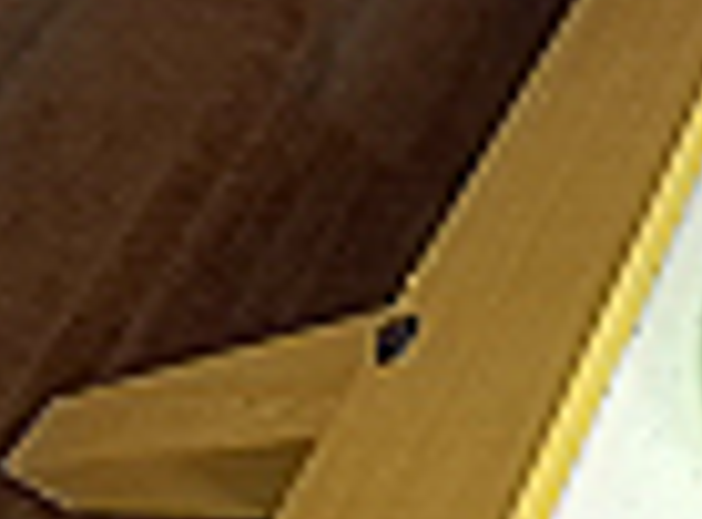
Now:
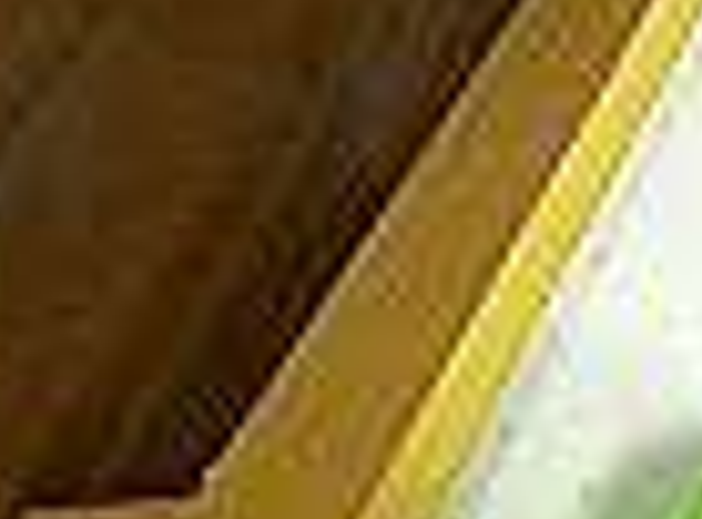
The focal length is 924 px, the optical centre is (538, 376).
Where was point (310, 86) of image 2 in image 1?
[294, 36]
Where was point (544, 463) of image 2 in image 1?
[701, 241]
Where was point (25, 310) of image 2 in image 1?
[35, 220]
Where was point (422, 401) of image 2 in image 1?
[664, 178]
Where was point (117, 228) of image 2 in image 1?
[119, 151]
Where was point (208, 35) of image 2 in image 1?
out of view
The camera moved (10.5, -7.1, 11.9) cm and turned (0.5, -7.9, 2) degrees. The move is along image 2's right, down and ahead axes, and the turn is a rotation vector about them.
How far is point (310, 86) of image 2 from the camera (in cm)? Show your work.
Match in image 1: (294, 36)
Lens distortion: small
With the camera's turn undone = (294, 36) rotated by (-0.5, 7.9, -2) degrees = (416, 60)
Disparity in x = 416 − 310 = 106 px
Pixels from centre = 416 − 538 = -122 px
Depth = (focal length × move right − pixels from centre × move ahead) ÷ disparity = (924 × 10.5 − (-122) × 11.9) ÷ 106 = (9702 − (-1451.8)) ÷ 106 = 11153.8 ÷ 106 = 105.2 cm
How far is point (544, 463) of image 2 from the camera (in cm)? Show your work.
Match in image 1: (701, 241)
Lens distortion: small
With the camera's turn undone = (701, 241) rotated by (-0.5, 7.9, -2) degrees = (831, 237)
Disparity in x = 831 − 544 = 287 px
Pixels from centre = 831 − 538 = 293 px
Depth = (focal length × move right − pixels from centre × move ahead) ÷ disparity = (924 × 10.5 − 293 × 11.9) ÷ 287 = (9702 − 3486.7) ÷ 287 = 6215.3 ÷ 287 = 21.7 cm
